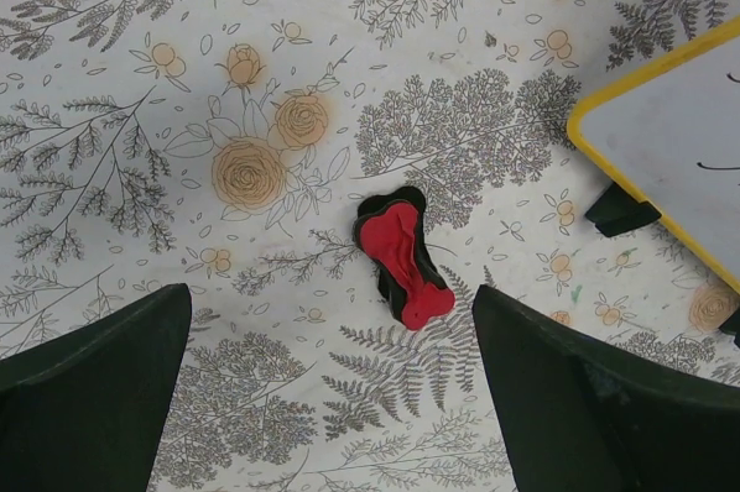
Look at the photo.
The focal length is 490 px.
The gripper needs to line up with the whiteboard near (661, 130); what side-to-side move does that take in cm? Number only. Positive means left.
-15.6
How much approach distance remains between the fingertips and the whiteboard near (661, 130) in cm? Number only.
10.6
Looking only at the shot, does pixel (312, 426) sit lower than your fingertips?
yes
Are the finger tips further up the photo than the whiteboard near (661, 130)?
no
